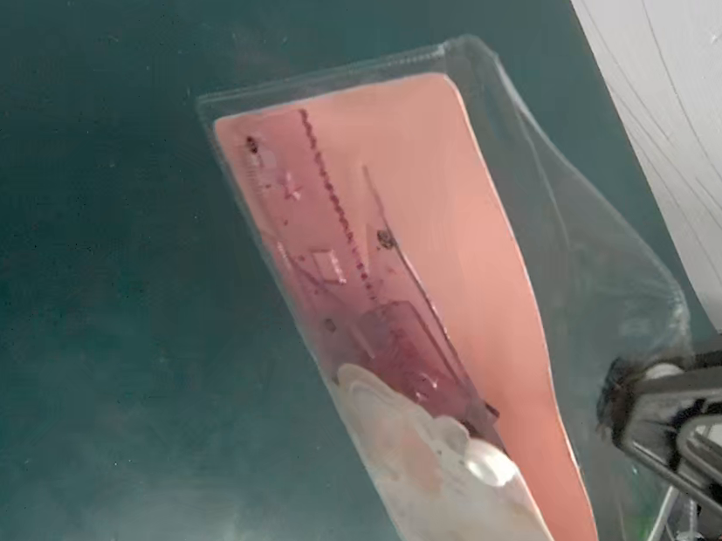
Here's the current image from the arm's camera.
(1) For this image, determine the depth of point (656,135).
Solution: 61.0cm
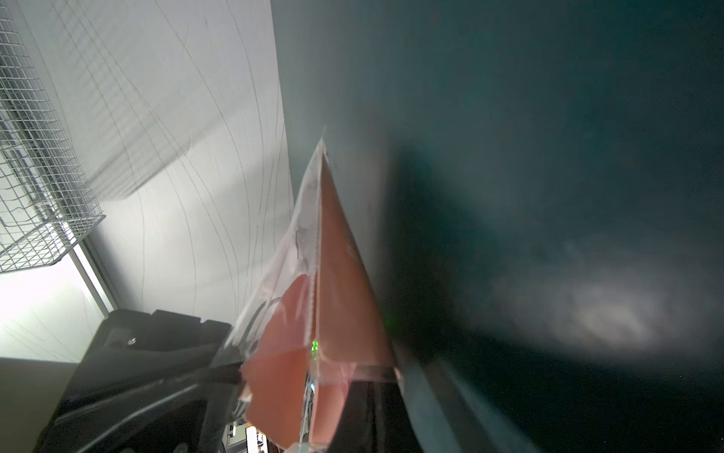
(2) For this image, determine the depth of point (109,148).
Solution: 46.6cm
